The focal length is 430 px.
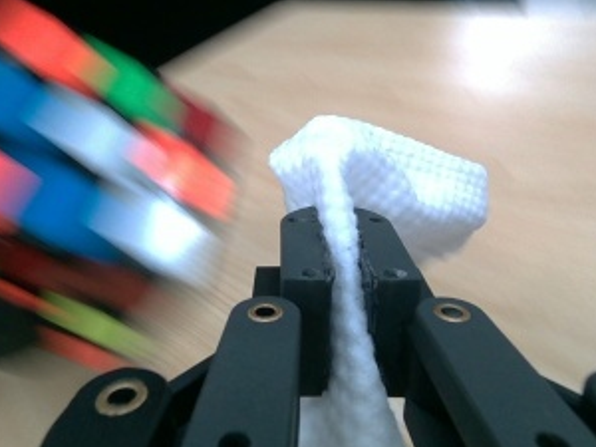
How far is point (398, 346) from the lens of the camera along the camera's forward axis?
0.260 ft

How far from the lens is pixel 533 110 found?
0.987 ft

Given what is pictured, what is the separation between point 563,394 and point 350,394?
3.3 centimetres

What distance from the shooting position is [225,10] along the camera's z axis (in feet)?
3.65

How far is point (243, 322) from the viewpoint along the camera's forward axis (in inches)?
2.71

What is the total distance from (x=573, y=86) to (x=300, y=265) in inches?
12.68

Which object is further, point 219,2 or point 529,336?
point 219,2

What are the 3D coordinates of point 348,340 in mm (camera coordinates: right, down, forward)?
(10, 22, 82)

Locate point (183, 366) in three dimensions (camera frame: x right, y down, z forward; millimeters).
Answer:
(-56, 71, 213)

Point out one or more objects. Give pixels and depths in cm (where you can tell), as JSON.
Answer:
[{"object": "wipe", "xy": [380, 193], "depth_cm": 14.4}, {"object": "blurred cube", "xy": [34, 179]}]

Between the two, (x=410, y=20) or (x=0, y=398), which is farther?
(x=410, y=20)

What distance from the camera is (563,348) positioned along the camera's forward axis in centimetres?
17.5

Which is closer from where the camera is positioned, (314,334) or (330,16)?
(314,334)

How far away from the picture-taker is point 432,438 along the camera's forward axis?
67mm

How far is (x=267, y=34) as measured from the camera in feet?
1.86

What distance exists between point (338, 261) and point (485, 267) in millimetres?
148

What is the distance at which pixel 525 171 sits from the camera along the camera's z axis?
10.10 inches

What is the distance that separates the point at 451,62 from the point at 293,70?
161 millimetres
